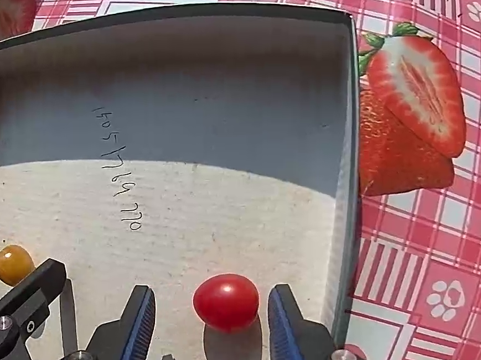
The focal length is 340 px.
Before I do anything, I need to know how wide the red cherry tomato at (225, 300) is.
2.4 cm
